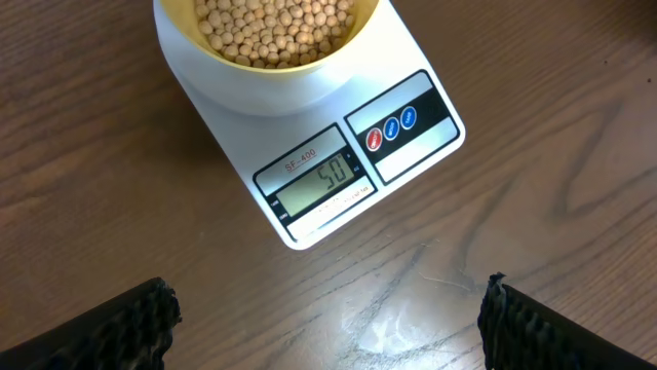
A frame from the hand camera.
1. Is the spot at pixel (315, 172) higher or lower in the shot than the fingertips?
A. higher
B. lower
A
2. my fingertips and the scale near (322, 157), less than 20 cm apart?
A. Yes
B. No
A
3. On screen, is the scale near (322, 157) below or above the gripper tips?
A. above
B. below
A
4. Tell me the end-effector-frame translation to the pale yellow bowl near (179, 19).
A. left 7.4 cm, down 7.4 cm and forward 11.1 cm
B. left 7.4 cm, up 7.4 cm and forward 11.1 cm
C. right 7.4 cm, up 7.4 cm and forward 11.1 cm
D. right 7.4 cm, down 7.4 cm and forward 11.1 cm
B
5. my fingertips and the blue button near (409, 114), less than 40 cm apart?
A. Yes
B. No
A
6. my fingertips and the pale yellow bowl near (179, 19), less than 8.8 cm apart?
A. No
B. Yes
A
